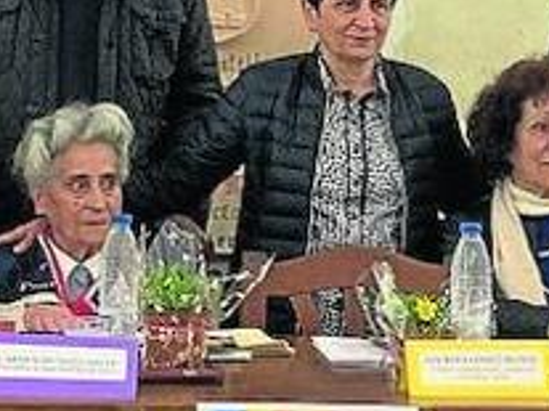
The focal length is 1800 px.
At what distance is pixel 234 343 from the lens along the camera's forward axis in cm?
279

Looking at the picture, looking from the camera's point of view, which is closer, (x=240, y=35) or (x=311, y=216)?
(x=311, y=216)

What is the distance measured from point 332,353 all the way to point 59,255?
70 centimetres

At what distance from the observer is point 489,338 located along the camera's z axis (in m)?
2.58

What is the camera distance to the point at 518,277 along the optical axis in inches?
126

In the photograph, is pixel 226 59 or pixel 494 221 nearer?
pixel 494 221

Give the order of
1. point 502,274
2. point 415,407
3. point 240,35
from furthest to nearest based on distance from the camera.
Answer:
1. point 240,35
2. point 502,274
3. point 415,407

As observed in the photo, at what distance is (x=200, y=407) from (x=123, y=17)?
1.67m

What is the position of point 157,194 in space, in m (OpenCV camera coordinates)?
(-0.24, -0.02, 3.65)

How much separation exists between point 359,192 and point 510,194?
13.0 inches

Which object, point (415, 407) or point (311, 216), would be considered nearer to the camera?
point (415, 407)

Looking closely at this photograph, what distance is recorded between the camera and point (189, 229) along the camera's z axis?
2.83 meters

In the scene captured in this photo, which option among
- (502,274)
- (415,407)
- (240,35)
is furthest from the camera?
(240,35)

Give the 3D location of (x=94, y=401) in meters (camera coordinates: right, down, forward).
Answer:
(-0.22, 0.24, 2.18)

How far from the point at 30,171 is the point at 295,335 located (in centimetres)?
56

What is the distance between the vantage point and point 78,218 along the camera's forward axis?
3.20m

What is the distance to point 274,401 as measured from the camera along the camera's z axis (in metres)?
2.24

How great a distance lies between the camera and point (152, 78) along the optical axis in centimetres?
375

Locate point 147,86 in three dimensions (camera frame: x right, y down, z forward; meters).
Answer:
(-0.26, -0.25, 3.74)

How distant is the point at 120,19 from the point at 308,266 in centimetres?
80

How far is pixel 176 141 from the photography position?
3748 mm

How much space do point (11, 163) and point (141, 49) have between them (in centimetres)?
37

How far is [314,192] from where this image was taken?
3.49 meters
